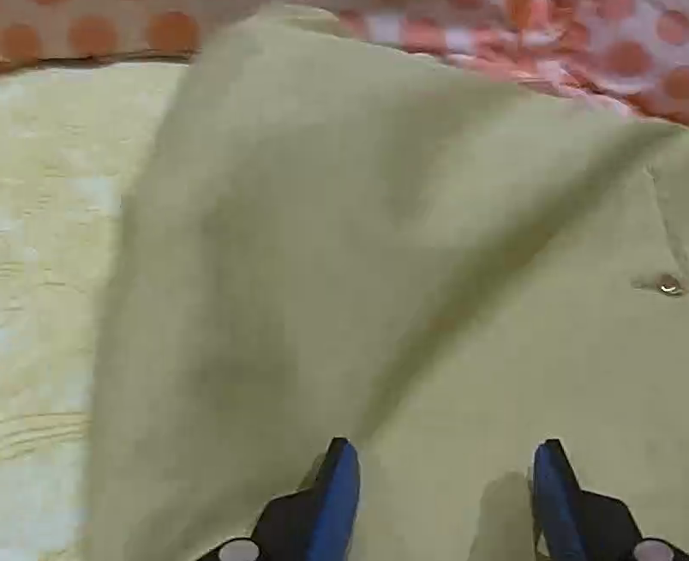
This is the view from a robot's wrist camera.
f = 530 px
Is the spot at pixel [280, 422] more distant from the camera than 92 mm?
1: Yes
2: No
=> 1: Yes
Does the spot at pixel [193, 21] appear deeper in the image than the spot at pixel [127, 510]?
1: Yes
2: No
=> 1: Yes
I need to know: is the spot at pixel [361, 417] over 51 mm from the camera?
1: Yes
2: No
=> 1: Yes
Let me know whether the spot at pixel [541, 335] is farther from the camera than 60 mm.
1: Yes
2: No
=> 1: Yes
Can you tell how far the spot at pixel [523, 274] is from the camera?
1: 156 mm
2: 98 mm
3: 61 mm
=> 1: 156 mm
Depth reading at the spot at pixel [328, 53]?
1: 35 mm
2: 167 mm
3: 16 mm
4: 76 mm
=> 2: 167 mm
